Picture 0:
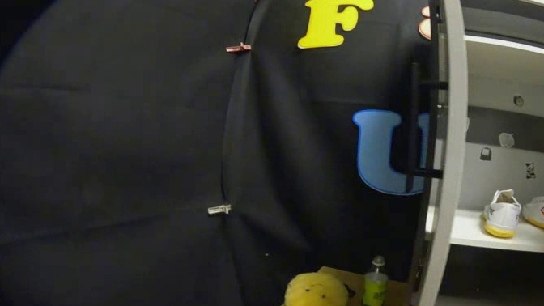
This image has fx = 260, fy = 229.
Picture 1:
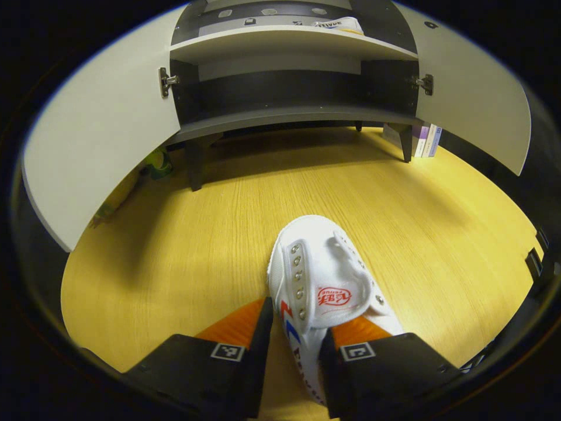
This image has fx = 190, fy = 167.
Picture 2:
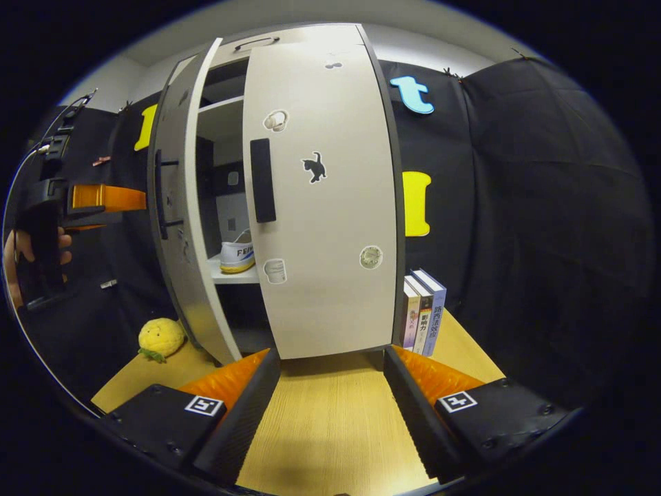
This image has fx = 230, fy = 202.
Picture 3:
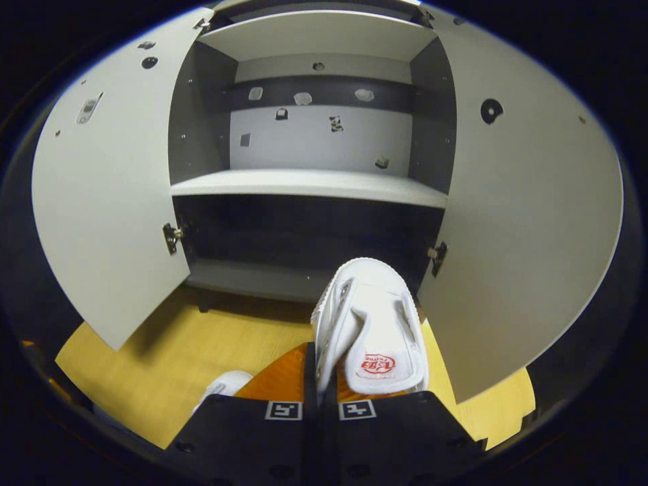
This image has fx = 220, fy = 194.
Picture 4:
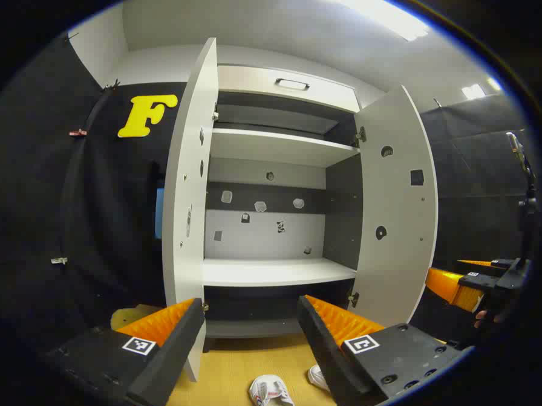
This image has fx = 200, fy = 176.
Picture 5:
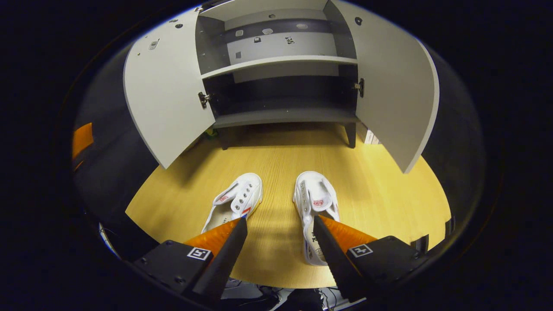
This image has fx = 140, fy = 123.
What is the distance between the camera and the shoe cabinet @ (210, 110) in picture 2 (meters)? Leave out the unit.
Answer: 0.364
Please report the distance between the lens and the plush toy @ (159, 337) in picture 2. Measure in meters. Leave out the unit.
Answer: 0.487
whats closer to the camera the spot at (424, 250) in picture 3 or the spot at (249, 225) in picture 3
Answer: spot at (424, 250) in picture 3
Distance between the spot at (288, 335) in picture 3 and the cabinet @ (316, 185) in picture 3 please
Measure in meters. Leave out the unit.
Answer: 0.339
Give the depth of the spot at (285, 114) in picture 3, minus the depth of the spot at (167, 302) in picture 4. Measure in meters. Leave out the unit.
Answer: 0.287
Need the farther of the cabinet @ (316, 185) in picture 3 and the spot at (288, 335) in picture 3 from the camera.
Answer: spot at (288, 335) in picture 3
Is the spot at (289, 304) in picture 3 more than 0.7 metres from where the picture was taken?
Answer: no
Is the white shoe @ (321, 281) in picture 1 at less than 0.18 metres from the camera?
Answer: yes
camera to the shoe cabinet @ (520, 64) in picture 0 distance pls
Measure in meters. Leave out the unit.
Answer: 0.355
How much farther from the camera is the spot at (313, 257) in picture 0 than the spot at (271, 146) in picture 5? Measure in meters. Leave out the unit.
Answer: 0.365
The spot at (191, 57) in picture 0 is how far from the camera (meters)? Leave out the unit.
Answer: 0.826
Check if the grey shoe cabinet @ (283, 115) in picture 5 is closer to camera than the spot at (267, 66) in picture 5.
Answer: yes
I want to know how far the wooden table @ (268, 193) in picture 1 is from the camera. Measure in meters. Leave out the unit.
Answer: 0.289
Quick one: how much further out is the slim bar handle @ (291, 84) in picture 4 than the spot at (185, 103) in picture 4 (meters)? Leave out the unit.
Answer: 0.362
